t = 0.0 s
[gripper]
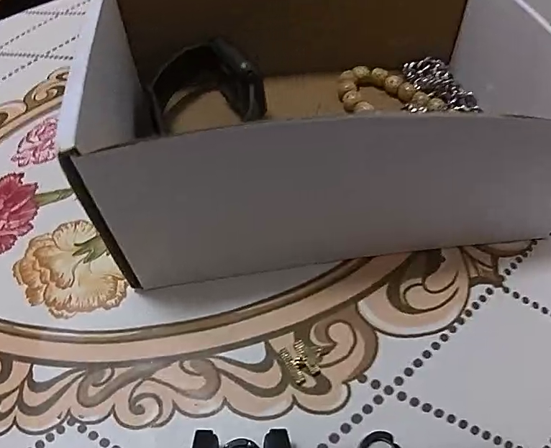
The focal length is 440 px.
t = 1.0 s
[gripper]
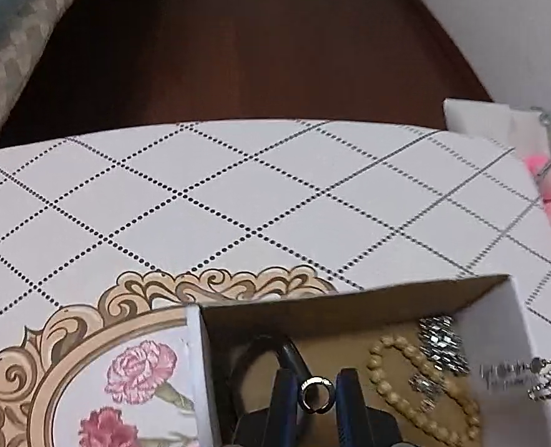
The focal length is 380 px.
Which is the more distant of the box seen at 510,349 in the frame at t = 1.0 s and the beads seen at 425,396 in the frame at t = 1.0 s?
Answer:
Probably the beads.
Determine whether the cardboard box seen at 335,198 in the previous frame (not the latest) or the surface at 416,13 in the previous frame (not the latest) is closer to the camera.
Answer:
The cardboard box seen at 335,198 in the previous frame (not the latest) is the nearer one.
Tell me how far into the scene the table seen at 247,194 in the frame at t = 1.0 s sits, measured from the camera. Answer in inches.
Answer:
Looks like 11.0 in.
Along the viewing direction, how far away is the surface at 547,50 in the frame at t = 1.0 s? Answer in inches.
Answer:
About 28.5 in from the camera.
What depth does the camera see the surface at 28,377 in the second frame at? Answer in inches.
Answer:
Approximately 7.8 in.
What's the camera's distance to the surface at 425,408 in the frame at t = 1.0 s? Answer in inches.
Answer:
The depth is 8.2 in.
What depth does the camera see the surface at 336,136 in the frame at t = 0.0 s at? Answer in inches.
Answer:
I'd say 4.2 in.
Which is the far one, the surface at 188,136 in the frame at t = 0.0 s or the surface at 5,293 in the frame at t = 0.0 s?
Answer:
The surface at 5,293 in the frame at t = 0.0 s.
